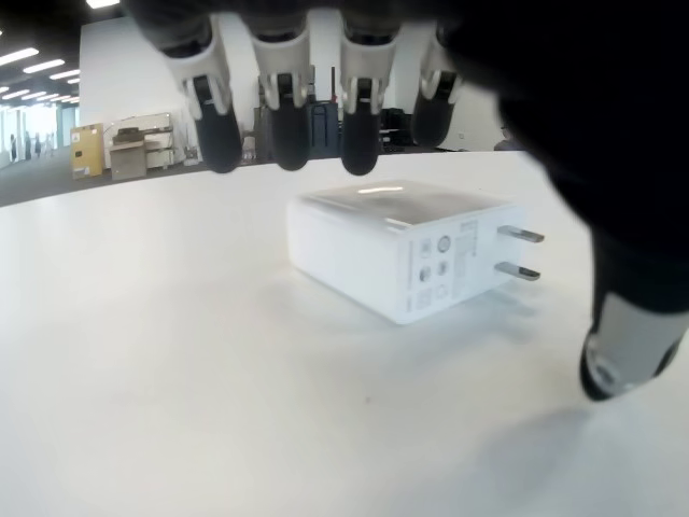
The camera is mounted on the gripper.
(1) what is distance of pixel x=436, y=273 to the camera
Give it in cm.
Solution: About 13.1 centimetres from the camera.
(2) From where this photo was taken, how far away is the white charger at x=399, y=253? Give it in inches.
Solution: That's 4.8 inches.
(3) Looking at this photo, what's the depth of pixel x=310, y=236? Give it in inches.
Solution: 6.2 inches, roughly.
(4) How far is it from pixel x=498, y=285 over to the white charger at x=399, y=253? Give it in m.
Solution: The distance is about 0.050 metres.
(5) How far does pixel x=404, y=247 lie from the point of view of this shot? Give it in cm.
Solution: 12.1 centimetres from the camera.
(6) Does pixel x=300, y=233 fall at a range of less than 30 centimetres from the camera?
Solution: yes
